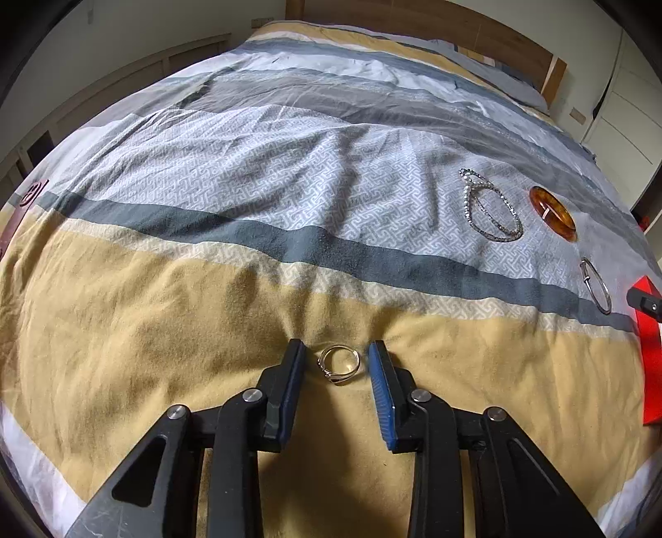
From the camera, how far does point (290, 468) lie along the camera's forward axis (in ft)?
0.254

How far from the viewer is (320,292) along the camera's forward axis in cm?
12.0

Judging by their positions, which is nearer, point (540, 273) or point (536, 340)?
point (536, 340)

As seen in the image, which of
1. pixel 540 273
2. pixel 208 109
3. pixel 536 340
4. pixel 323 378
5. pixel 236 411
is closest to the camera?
pixel 236 411

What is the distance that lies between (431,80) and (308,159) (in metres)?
0.665

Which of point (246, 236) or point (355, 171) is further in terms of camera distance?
point (355, 171)

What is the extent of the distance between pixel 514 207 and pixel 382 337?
19.2 centimetres

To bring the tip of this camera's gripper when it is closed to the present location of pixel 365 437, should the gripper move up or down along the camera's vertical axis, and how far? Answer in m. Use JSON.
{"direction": "down", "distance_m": 0.026}

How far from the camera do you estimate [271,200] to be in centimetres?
15.1

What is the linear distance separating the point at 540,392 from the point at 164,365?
19.8cm

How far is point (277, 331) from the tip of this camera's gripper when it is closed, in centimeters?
3.6

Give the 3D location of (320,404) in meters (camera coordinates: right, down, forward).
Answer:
(-0.006, 0.048, 0.093)

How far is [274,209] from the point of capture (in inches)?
5.78

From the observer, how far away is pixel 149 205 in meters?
0.139

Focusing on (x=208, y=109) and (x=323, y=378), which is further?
(x=208, y=109)

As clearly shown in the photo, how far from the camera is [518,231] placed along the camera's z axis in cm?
17.4

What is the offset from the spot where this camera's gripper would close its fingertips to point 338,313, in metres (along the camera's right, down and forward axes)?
(0.001, -0.020, -0.014)

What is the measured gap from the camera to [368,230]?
0.148 meters

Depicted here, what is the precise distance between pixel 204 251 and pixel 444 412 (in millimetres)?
134

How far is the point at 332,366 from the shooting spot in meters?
0.103

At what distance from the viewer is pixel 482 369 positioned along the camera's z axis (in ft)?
0.353

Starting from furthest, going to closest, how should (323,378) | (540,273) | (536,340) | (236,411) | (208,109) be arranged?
(208,109), (540,273), (536,340), (323,378), (236,411)

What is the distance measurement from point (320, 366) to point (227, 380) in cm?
4.0

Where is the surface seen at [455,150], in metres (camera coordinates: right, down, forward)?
(0.129, -0.142, 0.228)

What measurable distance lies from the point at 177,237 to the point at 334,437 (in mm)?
135

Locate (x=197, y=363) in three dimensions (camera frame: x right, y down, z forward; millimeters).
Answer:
(-61, 35, 95)

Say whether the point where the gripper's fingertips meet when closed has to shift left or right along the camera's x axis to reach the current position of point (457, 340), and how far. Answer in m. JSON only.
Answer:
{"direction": "right", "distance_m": 0.061}
